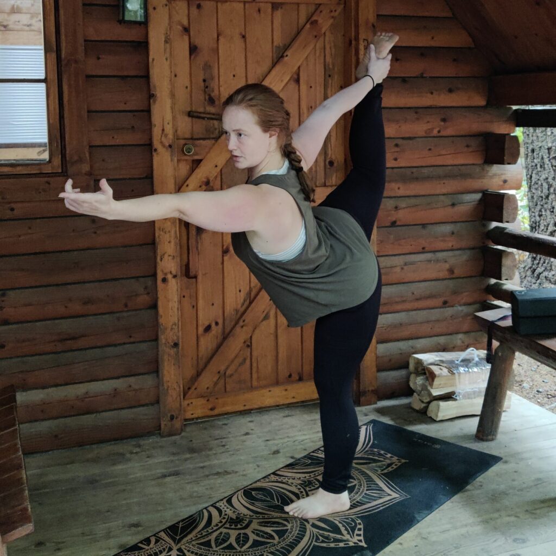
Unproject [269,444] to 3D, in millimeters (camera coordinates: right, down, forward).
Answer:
(-47, 876, 3949)

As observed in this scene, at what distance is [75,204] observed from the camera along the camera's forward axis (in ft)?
6.63

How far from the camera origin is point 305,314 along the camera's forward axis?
9.28ft

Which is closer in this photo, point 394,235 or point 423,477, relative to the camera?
point 423,477

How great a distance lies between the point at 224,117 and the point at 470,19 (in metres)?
2.28

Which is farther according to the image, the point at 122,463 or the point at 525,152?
the point at 525,152

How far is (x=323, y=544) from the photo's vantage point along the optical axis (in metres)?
2.98

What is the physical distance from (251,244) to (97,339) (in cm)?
165

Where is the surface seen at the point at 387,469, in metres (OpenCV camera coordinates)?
(0.53, 0.92, 3.62)

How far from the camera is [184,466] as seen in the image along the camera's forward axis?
3734 millimetres

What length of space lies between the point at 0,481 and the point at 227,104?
1466mm

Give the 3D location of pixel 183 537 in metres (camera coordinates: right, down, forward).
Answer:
(-0.39, 1.06, 3.07)

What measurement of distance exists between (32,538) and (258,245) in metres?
1.61

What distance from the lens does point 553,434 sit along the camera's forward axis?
4.02m

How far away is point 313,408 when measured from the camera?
443 cm

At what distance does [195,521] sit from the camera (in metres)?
3.19

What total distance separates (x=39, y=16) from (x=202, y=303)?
1.67 metres

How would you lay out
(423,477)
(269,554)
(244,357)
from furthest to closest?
(244,357) → (423,477) → (269,554)

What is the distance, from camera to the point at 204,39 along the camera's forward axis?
391cm

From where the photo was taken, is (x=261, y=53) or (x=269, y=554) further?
(x=261, y=53)

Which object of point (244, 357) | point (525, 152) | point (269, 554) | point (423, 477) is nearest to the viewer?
point (269, 554)

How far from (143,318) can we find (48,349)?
1.65ft

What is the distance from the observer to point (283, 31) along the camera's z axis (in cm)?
405
